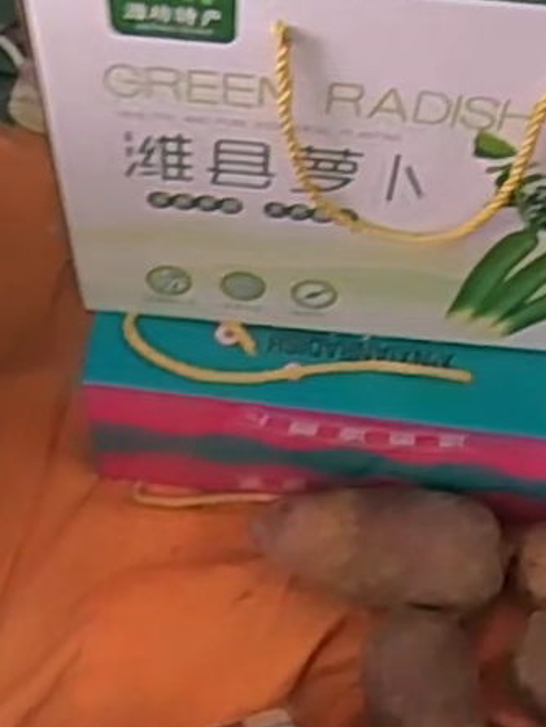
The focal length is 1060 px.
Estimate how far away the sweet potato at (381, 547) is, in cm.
68.2
